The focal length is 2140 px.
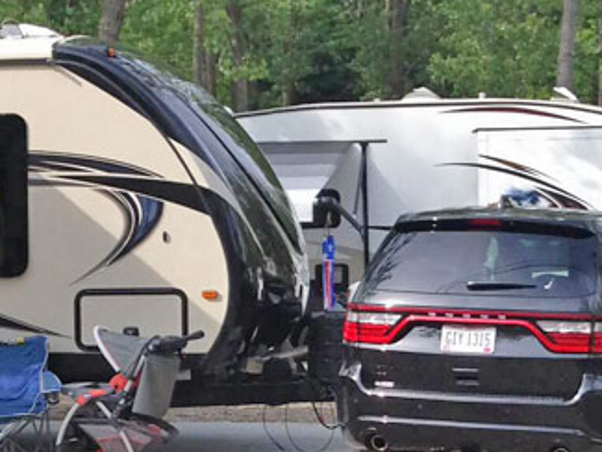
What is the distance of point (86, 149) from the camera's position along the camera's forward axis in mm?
12140

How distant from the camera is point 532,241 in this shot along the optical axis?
10344 mm

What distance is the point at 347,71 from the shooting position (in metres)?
47.4

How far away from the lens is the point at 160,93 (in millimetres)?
12155

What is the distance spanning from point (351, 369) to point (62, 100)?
2.73m

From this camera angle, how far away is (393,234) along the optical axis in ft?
35.6

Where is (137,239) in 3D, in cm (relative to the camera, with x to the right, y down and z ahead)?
(-87, 8, 1211)

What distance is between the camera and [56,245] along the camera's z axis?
1226 cm

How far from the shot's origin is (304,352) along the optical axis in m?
12.8

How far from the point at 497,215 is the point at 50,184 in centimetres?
293

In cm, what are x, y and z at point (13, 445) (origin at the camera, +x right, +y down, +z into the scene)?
(-152, 119, 1201)

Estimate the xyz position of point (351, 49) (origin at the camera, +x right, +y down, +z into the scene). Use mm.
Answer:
(1110, -3735, 45637)

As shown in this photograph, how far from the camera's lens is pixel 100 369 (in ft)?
40.3

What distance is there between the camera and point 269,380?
12437mm
